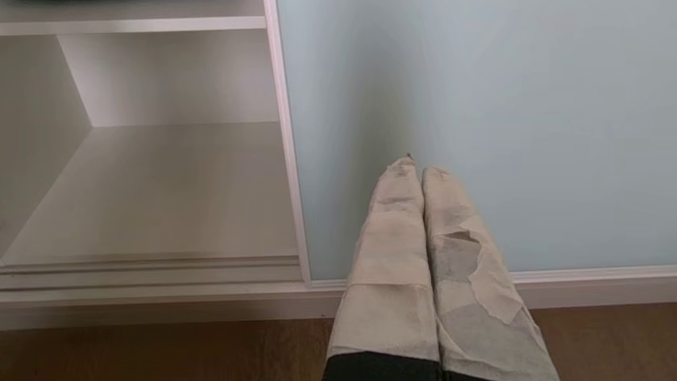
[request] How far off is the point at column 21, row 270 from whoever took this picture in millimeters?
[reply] I'd estimate 964mm.
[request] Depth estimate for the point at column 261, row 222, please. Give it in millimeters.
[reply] About 1017mm from the camera.
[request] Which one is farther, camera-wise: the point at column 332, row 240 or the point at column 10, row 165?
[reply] The point at column 10, row 165 is the farther one.
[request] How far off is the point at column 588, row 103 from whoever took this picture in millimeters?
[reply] 673mm, roughly.
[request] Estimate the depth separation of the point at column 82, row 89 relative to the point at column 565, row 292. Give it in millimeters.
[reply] Roughly 394mm.
